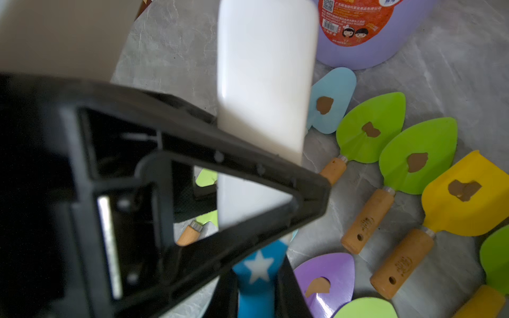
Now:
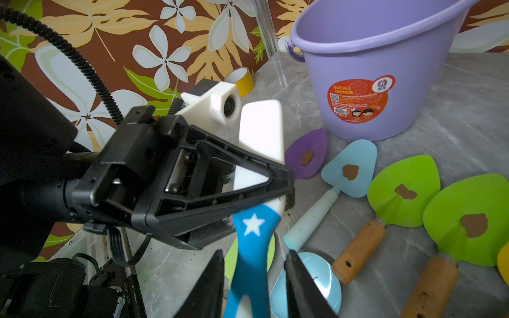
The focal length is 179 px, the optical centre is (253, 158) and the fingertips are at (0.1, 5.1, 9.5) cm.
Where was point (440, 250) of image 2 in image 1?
[385, 183]
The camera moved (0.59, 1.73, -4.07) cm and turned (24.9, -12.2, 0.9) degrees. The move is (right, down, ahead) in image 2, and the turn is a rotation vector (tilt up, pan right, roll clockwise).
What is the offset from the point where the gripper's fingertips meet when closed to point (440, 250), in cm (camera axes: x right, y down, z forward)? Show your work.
Same point in image 1: (385, 183)
Lens distortion: small
With the camera's turn undone = (385, 183) rotated by (-24.9, 12.2, -0.9) degrees = (497, 290)
Disparity in x = 497 − 440 = 57 px
Pixels from centre = 497 − 253 = 244 px
Depth = (focal length × move right − pixels from centre × move ahead) ÷ disparity = (179 × 0.59 − 244 × (-4.07)) ÷ 57 = (105.61 − (-993.08)) ÷ 57 = 1098.69 ÷ 57 = 19.3 cm
Right of the camera ≈ 20.3 cm
Down from the camera ≈ 9.3 cm
Offset = (right, down, depth) − fingertips = (20.3, 9.3, 19.3) − (0.1, 5.1, 9.5) = (20.2, 4.2, 9.8) cm
Would closing now pinch that exact spot? no
